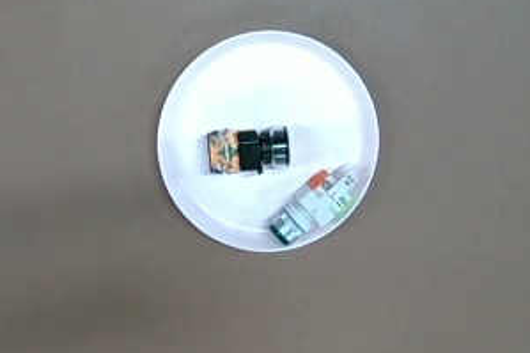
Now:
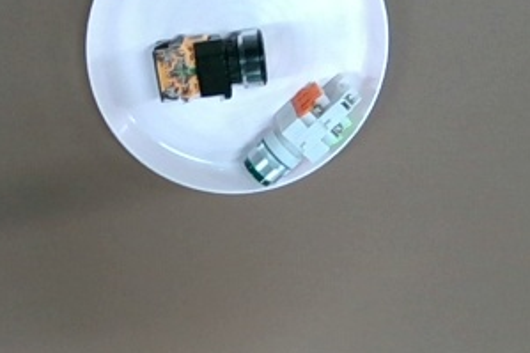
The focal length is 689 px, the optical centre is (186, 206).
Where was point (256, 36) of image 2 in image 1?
[283, 130]
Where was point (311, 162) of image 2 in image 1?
[321, 226]
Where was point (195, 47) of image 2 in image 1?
[238, 134]
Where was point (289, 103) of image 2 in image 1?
[305, 184]
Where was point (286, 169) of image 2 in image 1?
[302, 232]
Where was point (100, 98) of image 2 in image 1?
[164, 170]
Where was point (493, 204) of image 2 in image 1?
[463, 278]
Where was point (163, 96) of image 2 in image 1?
[212, 170]
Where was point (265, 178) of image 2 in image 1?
[285, 239]
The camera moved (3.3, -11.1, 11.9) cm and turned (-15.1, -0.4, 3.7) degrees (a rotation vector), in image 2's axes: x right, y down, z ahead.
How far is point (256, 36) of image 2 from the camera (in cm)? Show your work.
In image 1: (283, 130)
Lens distortion: small
Corrected for the turn = (283, 130) rotated by (15.1, 0.4, -3.7) degrees = (283, -71)
Shift in y = -71 − 36 = -107 px
Pixels from centre = -71 − 206 = -277 px
Depth = (focal length × move down − pixels from centre × move ahead) / shift = (689 × (-11.1) − (-277) × 11.9) / (-107) = (-7647.9 − (-3296.3)) / (-107) = -4351.6 / (-107) = 40.7 cm
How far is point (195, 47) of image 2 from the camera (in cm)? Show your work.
In image 1: (238, 134)
Lens distortion: small
Corrected for the turn = (238, 134) rotated by (15.1, 0.4, -3.7) degrees = (235, -63)
Shift in y = -63 − 47 = -110 px
Pixels from centre = -63 − 206 = -269 px
Depth = (focal length × move down − pixels from centre × move ahead) / shift = (689 × (-11.1) − (-269) × 11.9) / (-110) = (-7647.9 − (-3201.1)) / (-110) = -4446.8 / (-110) = 40.4 cm
